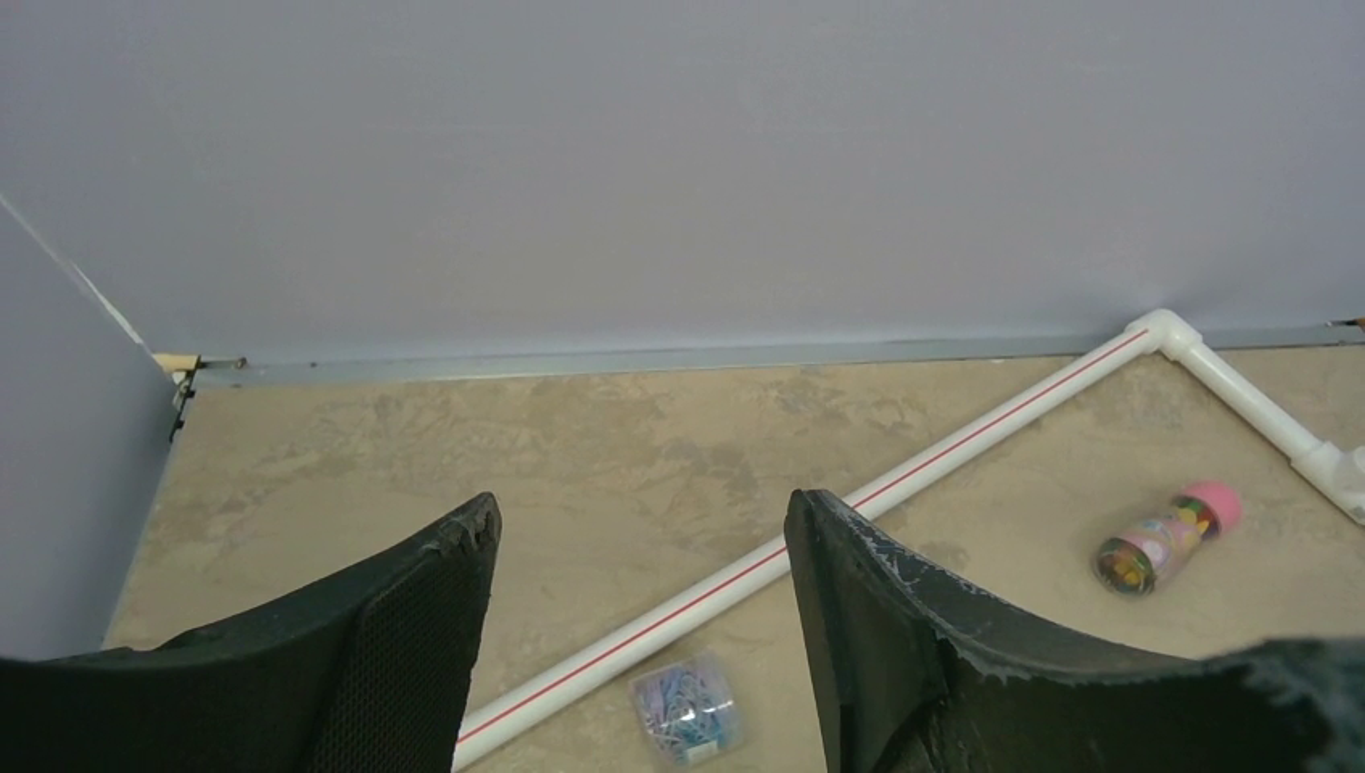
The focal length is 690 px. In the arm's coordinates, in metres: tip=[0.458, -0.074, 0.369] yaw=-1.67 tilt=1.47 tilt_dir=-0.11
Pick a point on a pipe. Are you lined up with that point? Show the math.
Pipe: at (651, 632)
Going straight down, the gripper lands at: (634, 768)
Offset right in the picture ~ 0.006 m
Offset up in the picture ~ 0.078 m
Picture right, in the arm's axes = (cos(yaw), sin(yaw)) = (cos(-1.67), sin(-1.67)) = (-0.099, -0.995)
Picture up, in the arm's axes = (-sin(yaw), cos(yaw)) = (0.995, -0.099)
Move = offset right * picture right + offset up * picture up = 0.006 * (-0.099, -0.995) + 0.078 * (0.995, -0.099) = (0.077, -0.014) m
New position = tip + move = (0.458, -0.074) + (0.077, -0.014) = (0.535, -0.088) m
Distance to move = sqrt(0.077**2 + (-0.014)**2) = 0.078 m
Lined up (within 0.02 m)? 0.078 >= 0.02, so no
